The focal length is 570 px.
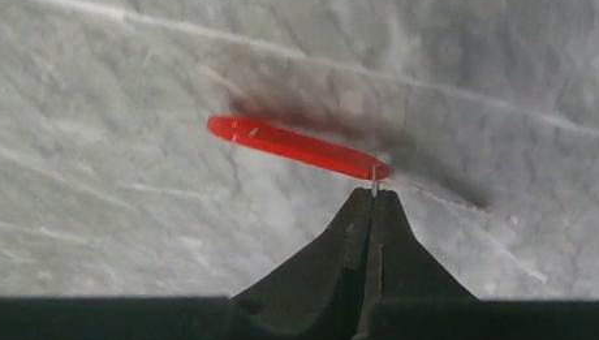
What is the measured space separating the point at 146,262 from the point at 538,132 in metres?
0.172

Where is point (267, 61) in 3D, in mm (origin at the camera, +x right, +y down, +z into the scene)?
(-7, -27, 142)

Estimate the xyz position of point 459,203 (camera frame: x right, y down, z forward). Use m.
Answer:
(0.052, 0.011, 0.178)

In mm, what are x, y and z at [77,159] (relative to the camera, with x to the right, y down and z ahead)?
(-69, -4, 195)

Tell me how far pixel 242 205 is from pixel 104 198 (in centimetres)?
5.0

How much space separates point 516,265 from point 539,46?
0.109 metres

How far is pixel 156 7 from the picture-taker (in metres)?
0.135

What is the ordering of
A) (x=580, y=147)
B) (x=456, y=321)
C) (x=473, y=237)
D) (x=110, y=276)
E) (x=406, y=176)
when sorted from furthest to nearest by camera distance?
(x=110, y=276), (x=473, y=237), (x=406, y=176), (x=580, y=147), (x=456, y=321)

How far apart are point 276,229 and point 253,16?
98 mm

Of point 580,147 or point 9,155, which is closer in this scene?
point 580,147

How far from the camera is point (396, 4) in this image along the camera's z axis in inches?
4.73

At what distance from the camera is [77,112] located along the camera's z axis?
173 mm

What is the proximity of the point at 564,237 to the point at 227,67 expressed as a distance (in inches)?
4.93

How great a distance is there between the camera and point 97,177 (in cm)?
20.2

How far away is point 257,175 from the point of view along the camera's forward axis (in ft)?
0.604

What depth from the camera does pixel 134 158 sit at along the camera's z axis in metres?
0.188

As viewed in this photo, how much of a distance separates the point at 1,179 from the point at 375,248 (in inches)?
6.34

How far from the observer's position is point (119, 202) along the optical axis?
0.213m

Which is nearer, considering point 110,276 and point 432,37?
point 432,37

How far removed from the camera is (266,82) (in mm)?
149

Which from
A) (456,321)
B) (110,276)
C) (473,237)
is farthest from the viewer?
(110,276)

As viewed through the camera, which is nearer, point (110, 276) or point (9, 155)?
point (9, 155)

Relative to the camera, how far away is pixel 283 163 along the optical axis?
0.579 feet
